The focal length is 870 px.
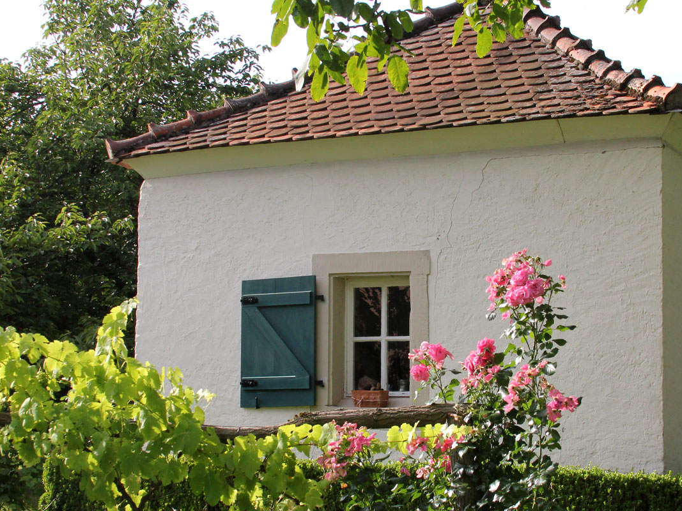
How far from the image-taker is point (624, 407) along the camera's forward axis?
666 centimetres

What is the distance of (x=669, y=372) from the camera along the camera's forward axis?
6.67 metres

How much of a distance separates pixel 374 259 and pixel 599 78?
2484 mm

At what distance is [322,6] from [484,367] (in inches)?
77.8

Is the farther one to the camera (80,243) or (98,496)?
(80,243)

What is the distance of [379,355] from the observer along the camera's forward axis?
307 inches

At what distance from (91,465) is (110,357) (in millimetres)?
516

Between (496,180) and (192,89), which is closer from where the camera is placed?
(496,180)

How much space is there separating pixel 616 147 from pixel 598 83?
59 cm

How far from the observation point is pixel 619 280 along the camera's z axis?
6834 mm

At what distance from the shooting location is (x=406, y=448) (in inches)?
180

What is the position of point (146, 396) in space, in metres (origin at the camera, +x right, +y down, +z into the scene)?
(-0.87, 0.64, 4.03)

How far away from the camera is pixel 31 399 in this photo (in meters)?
4.02

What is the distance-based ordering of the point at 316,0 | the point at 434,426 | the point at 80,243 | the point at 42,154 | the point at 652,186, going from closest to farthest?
the point at 316,0 → the point at 434,426 → the point at 652,186 → the point at 80,243 → the point at 42,154

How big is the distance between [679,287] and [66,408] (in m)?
5.00

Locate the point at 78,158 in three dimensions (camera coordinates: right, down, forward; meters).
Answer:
(-4.44, -1.66, 15.32)

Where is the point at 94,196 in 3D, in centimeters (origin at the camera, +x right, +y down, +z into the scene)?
(-421, -102, 1544)

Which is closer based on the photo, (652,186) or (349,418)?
(349,418)

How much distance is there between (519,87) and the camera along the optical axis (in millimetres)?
7496

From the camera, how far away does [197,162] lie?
8530 mm

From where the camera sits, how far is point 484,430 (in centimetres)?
438

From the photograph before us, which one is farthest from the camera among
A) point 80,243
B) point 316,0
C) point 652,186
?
point 80,243

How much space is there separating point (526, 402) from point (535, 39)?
16.4 ft
